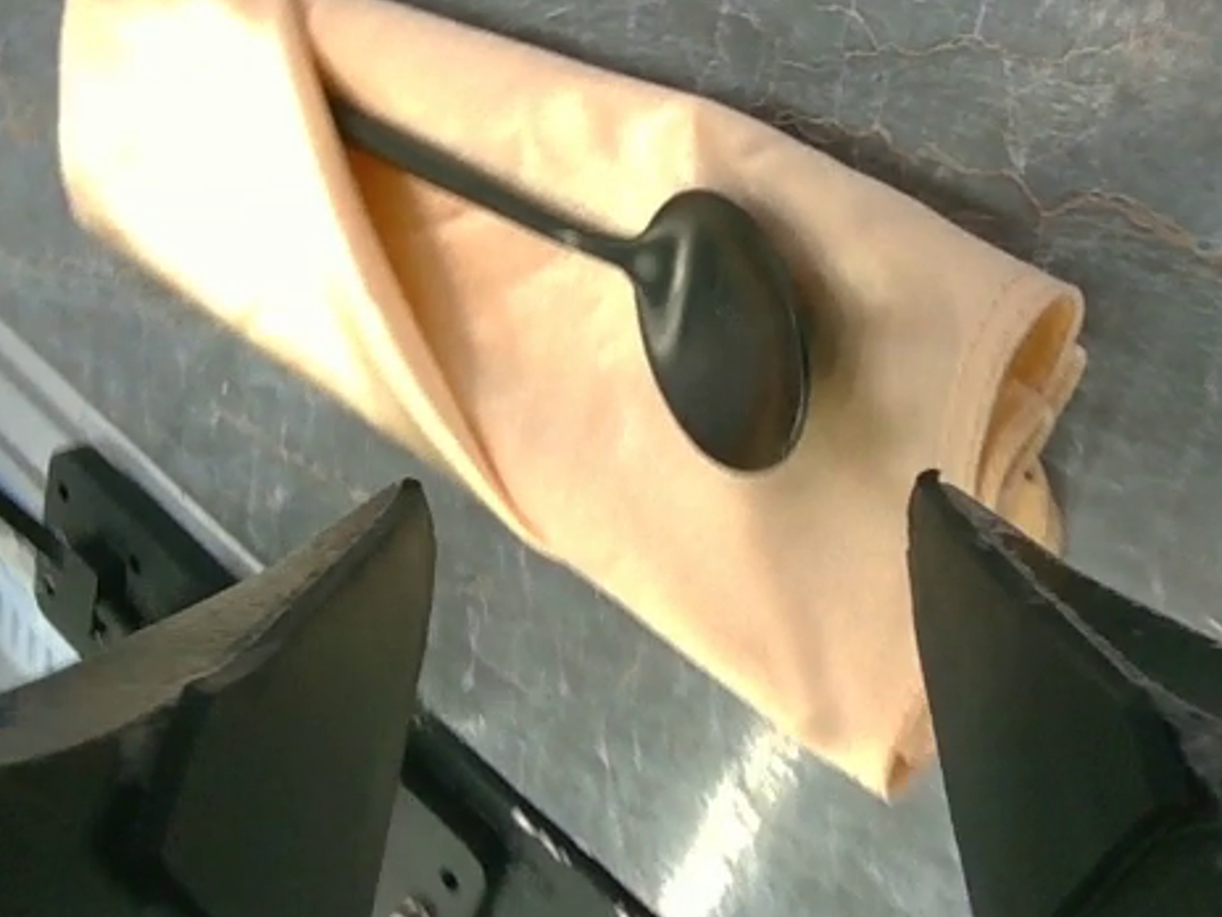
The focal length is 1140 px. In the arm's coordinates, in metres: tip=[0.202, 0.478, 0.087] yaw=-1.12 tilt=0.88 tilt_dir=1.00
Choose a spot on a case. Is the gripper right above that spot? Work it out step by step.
Case: at (496, 309)
Going straight down, the gripper lands at: (837, 435)
Offset right in the image ≈ -0.081 m
Offset up in the image ≈ 0.017 m
Image right, in the arm's axes = (cos(yaw), sin(yaw)) = (cos(-1.12), sin(-1.12)) = (0.436, -0.900)
Image up, in the arm's axes = (-sin(yaw), cos(yaw)) = (0.900, 0.436)
Move = offset right * image right + offset up * image up = -0.081 * (0.436, -0.900) + 0.017 * (0.900, 0.436) = (-0.020, 0.080) m
Goal = tip + move = (0.202, 0.478) + (-0.020, 0.080) = (0.182, 0.558) m
Length of the move = sqrt((-0.020)^2 + 0.080^2) = 0.082 m
Lined up (within 0.02 m)? 0.082 >= 0.02, so no
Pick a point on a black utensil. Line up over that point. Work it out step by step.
Black utensil: at (728, 338)
Going straight down, the gripper lands at: (837, 435)
Offset right in the image ≈ -0.018 m
Offset up in the image ≈ 0.016 m
Image right, in the arm's axes = (cos(yaw), sin(yaw)) = (cos(-1.12), sin(-1.12)) = (0.436, -0.900)
Image up, in the arm's axes = (-sin(yaw), cos(yaw)) = (0.900, 0.436)
Move = offset right * image right + offset up * image up = -0.018 * (0.436, -0.900) + 0.016 * (0.900, 0.436) = (0.007, 0.023) m
Goal = tip + move = (0.202, 0.478) + (0.007, 0.023) = (0.209, 0.501) m
Length of the move = sqrt(0.007^2 + 0.023^2) = 0.024 m
Lined up to begin with (within 0.02 m)? 0.024 >= 0.02, so no
